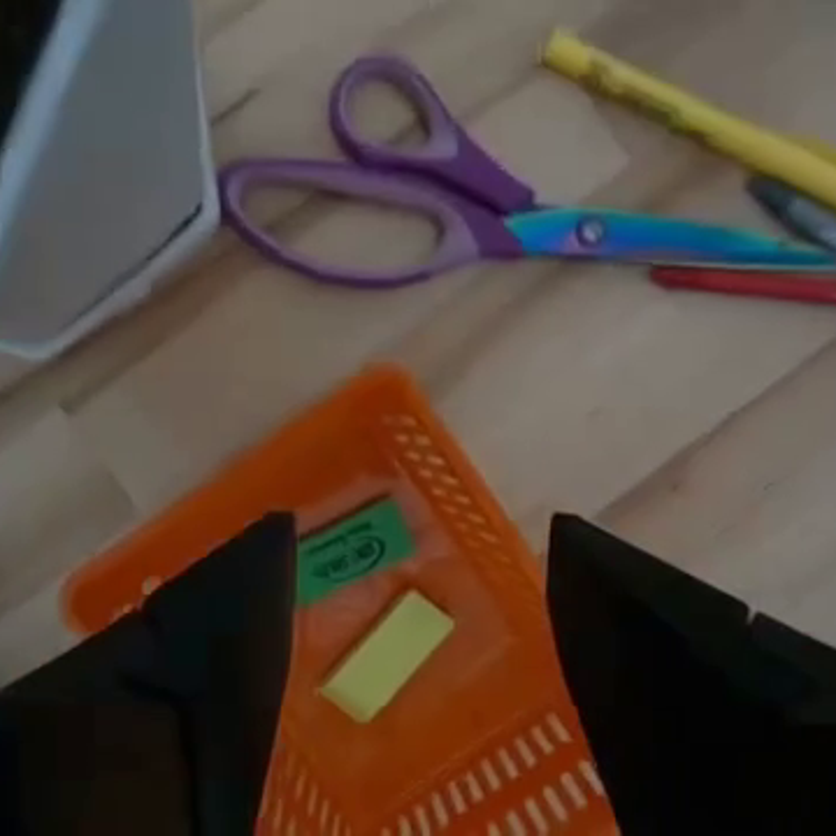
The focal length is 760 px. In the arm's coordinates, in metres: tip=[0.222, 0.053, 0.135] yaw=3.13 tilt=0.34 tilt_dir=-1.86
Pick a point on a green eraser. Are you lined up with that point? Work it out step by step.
Green eraser: at (354, 553)
Where the gripper would land: (350, 470)
Gap right in the image ≈ 0.001 m
Gap up in the image ≈ -0.028 m
Image right, in the arm's axes = (cos(yaw), sin(yaw)) = (cos(3.13), sin(3.13)) = (-1.000, 0.012)
Image up, in the arm's axes = (-sin(yaw), cos(yaw)) = (-0.012, -1.000)
Move = gap right * image right + gap up * image up = 0.001 * (-1.000, 0.012) + (-0.028) * (-0.012, -1.000) = (-0.001, 0.028) m
New position = tip + move = (0.222, 0.053) + (-0.001, 0.028) = (0.221, 0.081) m
Distance to move = sqrt((-0.001)^2 + 0.028^2) = 0.028 m
Lined up (within 0.02 m)? 0.028 >= 0.02, so no
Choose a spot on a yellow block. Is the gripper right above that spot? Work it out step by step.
Yellow block: at (391, 656)
Where the gripper would land: (350, 470)
Gap right in the image ≈ 0.014 m
Gap up in the image ≈ -0.063 m
Image right, in the arm's axes = (cos(yaw), sin(yaw)) = (cos(3.13), sin(3.13)) = (-1.000, 0.012)
Image up, in the arm's axes = (-sin(yaw), cos(yaw)) = (-0.012, -1.000)
Move = gap right * image right + gap up * image up = 0.014 * (-1.000, 0.012) + (-0.063) * (-0.012, -1.000) = (-0.013, 0.063) m
New position = tip + move = (0.222, 0.053) + (-0.013, 0.063) = (0.209, 0.116) m
Distance to move = sqrt((-0.013)^2 + 0.063^2) = 0.064 m
Lined up (within 0.02 m)? 0.064 >= 0.02, so no
